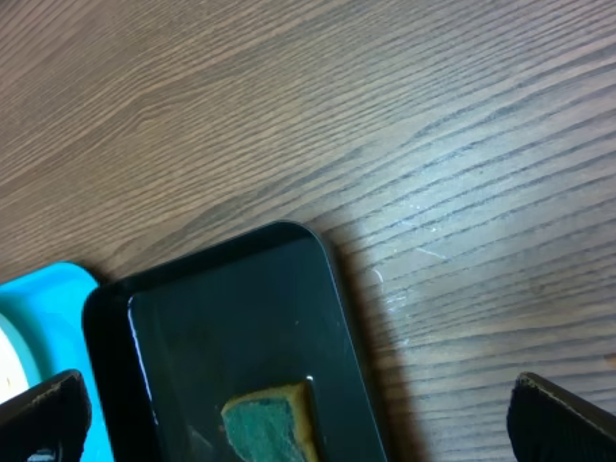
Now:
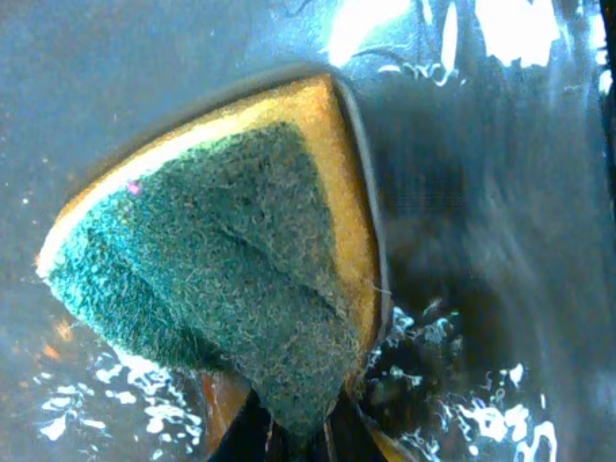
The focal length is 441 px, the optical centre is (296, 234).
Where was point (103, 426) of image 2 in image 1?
out of view
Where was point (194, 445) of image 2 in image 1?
out of view
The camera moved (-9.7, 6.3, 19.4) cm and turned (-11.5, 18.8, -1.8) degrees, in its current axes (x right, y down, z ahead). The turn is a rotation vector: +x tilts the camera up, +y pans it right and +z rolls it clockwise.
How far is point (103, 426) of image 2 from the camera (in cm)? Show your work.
Match in image 1: out of view, so can't triangulate
Depth ≈ 9.6 cm
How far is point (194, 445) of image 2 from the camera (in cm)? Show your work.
Match in image 1: out of view, so can't triangulate
Depth ≈ 9.3 cm
